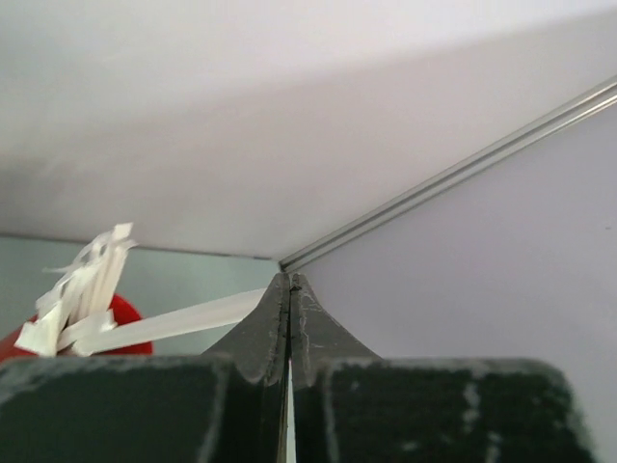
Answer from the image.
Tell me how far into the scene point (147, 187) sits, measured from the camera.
48.2 centimetres

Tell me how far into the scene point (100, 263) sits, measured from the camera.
30.5 centimetres

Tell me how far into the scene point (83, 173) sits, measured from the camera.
41.5 centimetres

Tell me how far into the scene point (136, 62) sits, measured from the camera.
31.4 centimetres

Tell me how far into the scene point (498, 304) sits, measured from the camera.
71.9 centimetres

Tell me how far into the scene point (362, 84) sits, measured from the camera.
44.4 centimetres

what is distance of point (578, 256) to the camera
66.7 centimetres

